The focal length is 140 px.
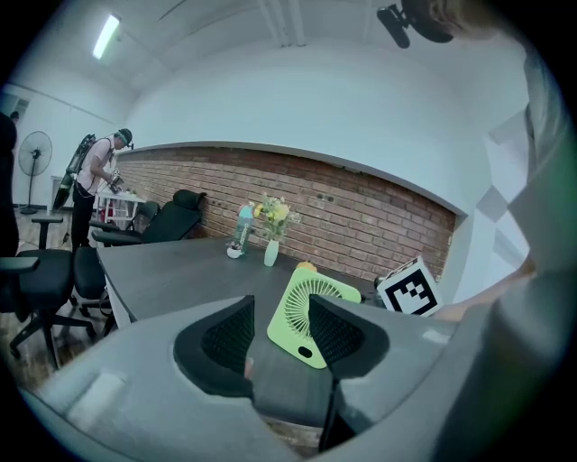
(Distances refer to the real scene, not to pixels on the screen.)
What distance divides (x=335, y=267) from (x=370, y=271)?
245mm

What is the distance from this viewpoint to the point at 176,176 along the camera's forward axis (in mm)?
1145

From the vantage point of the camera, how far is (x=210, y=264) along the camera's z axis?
473mm

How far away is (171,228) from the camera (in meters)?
0.80

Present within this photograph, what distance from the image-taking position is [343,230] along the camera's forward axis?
2.832ft

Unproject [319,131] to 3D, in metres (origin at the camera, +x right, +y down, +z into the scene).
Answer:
(0.206, -0.628, 0.746)

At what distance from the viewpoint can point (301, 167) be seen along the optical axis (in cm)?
90.8

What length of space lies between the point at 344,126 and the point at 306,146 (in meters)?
0.30

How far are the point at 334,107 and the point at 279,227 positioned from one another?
35.58 inches

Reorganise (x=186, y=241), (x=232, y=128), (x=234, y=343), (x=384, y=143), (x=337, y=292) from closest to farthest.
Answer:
(x=234, y=343), (x=337, y=292), (x=186, y=241), (x=384, y=143), (x=232, y=128)

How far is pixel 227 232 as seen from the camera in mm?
1020

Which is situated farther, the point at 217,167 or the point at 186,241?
the point at 217,167

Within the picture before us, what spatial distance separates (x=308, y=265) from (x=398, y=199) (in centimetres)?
79.2

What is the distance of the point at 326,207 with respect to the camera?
0.88m

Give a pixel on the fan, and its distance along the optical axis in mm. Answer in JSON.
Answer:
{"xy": [293, 311], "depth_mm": 245}

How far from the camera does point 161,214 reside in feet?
2.94

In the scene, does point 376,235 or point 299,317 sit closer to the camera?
point 299,317

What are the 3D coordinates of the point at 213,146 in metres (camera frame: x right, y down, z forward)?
(-0.648, -0.727, 0.997)
